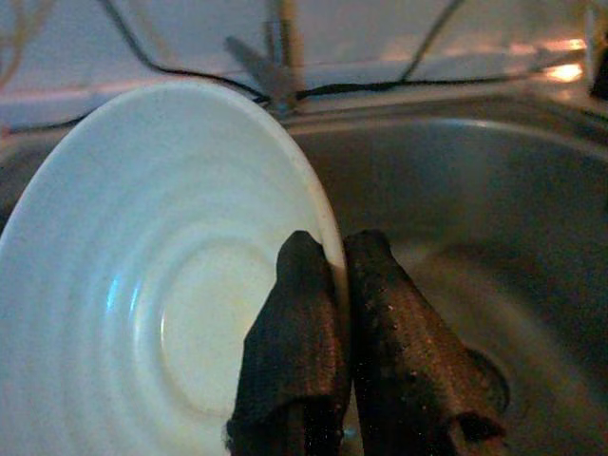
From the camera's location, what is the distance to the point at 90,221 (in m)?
0.160

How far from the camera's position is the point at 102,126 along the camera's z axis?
0.141 meters

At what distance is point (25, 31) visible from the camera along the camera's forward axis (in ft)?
1.286

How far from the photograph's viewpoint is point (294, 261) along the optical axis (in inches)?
3.08

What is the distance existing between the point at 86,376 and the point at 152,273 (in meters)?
0.048

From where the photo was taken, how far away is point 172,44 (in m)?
0.411

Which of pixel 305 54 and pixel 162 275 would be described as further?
pixel 305 54

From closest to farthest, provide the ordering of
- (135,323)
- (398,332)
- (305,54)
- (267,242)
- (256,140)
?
(398,332), (256,140), (267,242), (135,323), (305,54)

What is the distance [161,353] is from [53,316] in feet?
0.163

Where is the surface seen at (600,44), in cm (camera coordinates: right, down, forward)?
(34.0, -20.6, 43.8)

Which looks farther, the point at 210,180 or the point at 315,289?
the point at 210,180

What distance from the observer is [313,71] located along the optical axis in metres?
0.443

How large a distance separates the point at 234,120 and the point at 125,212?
0.252 ft

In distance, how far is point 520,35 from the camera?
0.460 metres

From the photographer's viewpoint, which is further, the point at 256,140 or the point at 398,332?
the point at 256,140

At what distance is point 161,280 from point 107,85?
36.1 cm

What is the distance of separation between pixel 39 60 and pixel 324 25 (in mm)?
311

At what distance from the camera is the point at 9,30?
0.389m

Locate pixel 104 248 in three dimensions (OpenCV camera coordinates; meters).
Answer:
(-0.086, 0.011, 0.163)

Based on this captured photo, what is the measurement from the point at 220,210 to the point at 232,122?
0.040 metres

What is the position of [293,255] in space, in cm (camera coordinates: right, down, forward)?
(-0.2, 0.7, 8.1)

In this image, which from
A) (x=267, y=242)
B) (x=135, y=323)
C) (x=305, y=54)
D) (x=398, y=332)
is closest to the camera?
(x=398, y=332)

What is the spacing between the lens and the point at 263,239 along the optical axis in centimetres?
13.3
